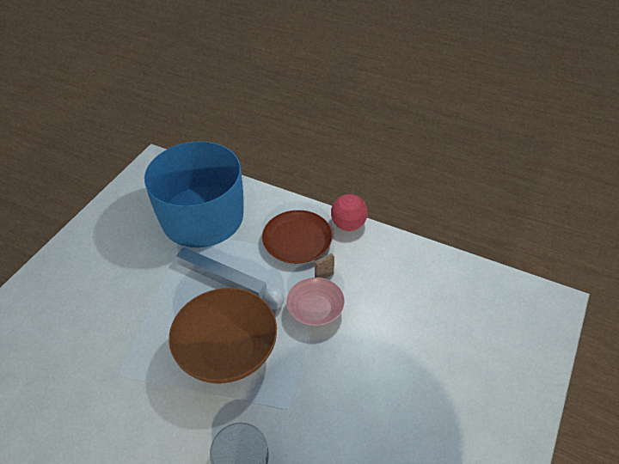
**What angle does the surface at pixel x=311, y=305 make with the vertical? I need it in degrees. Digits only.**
90

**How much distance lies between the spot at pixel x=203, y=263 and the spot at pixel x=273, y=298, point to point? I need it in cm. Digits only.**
16.6

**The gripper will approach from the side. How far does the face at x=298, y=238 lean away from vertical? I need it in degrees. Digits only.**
90

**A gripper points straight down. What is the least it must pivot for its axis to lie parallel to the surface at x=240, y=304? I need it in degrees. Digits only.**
38

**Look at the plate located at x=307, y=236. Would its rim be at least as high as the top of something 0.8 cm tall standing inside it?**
yes

